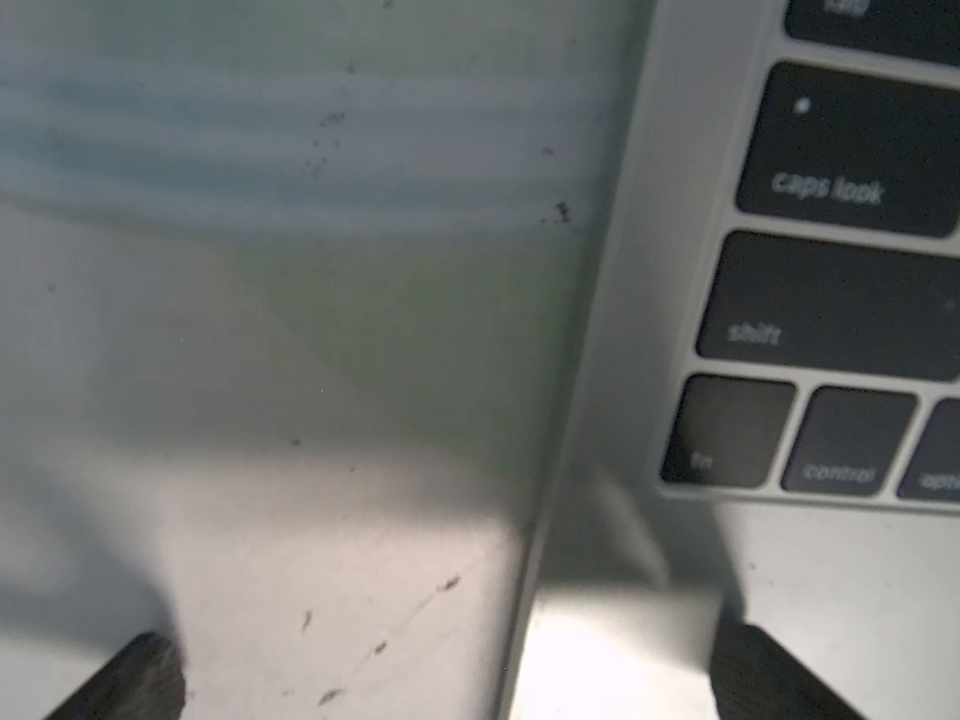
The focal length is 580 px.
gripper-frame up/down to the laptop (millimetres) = up by 34
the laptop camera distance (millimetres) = 86
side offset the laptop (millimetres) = right by 73
